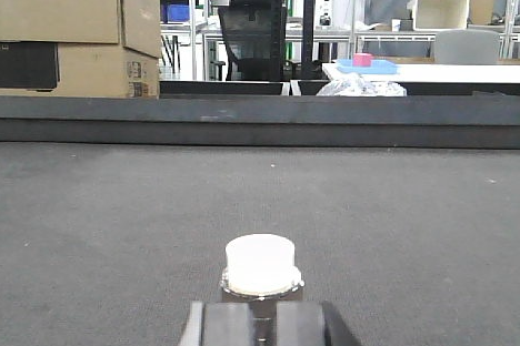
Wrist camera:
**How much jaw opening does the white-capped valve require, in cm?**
4.2 cm.

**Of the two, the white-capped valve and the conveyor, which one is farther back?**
The conveyor.

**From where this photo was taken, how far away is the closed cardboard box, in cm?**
90.3 cm.

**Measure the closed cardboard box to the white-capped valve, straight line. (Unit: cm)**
77.9 cm.

